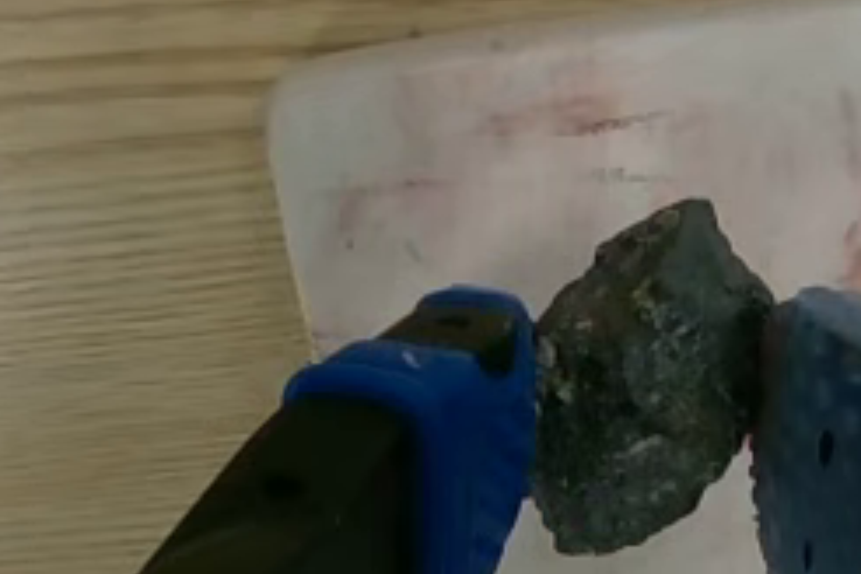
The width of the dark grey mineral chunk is 22 millimetres.
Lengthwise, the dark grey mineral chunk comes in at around 34 millimetres.
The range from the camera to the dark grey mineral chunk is 132 millimetres.
